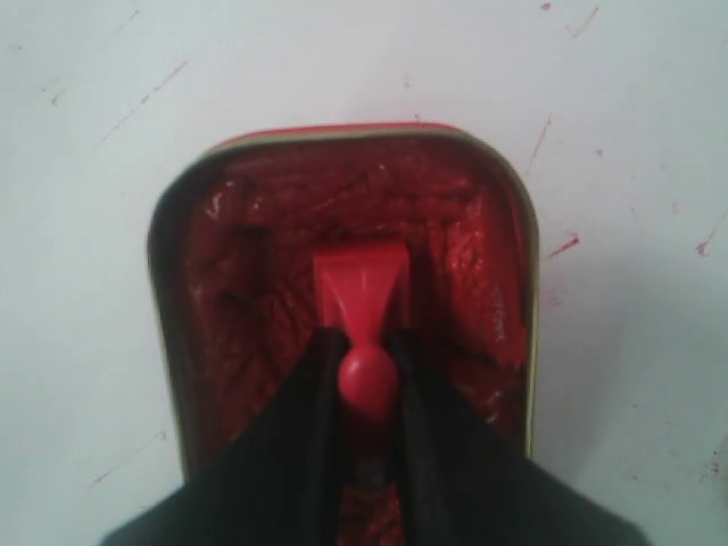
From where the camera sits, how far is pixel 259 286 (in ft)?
0.46

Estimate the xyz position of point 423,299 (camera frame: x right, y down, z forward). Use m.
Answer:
(0.015, 0.013, 0.140)

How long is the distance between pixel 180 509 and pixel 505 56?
14.0 cm

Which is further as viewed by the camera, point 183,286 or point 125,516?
point 125,516

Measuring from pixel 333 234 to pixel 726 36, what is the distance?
0.12 meters

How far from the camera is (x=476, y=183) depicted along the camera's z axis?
0.433 feet

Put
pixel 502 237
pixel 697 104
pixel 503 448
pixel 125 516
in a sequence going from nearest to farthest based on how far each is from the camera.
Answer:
pixel 503 448, pixel 502 237, pixel 697 104, pixel 125 516

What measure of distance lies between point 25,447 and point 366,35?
17.4 centimetres

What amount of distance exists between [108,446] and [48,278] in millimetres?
59

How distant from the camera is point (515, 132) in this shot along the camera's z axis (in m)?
0.16

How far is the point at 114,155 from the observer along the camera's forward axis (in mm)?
171

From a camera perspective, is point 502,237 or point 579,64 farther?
point 579,64

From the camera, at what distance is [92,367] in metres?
0.18

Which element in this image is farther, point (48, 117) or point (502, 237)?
point (48, 117)

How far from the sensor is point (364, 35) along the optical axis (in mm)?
160

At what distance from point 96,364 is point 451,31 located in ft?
0.49

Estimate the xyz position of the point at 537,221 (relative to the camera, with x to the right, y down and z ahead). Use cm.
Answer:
(5.2, -0.8, 16.6)

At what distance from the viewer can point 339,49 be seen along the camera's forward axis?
161 mm

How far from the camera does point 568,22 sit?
156mm

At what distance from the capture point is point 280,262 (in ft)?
0.46

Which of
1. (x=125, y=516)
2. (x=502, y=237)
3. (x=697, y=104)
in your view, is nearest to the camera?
(x=502, y=237)

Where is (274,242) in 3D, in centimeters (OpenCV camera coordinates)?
(-2.2, -0.2, 13.8)

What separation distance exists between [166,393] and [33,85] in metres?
0.10
